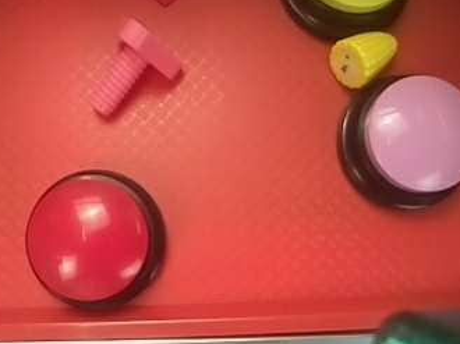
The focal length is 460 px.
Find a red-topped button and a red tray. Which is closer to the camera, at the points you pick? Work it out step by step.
Red-topped button: pixel (95, 236), depth ≈ 25.7 cm
Red tray: pixel (237, 256), depth ≈ 29.4 cm
Compare the depths: 25.7 < 29.4
Closer: red-topped button
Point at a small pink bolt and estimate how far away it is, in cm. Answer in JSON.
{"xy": [133, 66], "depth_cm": 28.5}
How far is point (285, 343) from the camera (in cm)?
28.9
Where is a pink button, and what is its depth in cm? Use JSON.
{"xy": [417, 137], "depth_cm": 27.1}
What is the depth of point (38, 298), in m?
0.288
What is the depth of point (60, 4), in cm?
30.3
